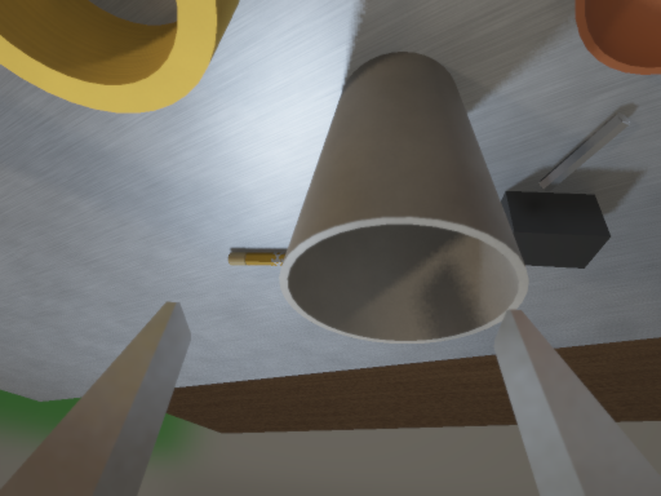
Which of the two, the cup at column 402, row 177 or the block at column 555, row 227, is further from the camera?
block
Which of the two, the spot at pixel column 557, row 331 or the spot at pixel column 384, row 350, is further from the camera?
spot at pixel column 384, row 350
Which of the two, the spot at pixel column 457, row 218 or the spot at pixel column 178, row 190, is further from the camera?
spot at pixel column 178, row 190
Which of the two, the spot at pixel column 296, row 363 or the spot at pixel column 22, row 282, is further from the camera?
spot at pixel column 296, row 363
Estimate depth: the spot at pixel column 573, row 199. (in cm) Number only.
24.5
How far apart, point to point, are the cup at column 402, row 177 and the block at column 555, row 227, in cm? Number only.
15.2
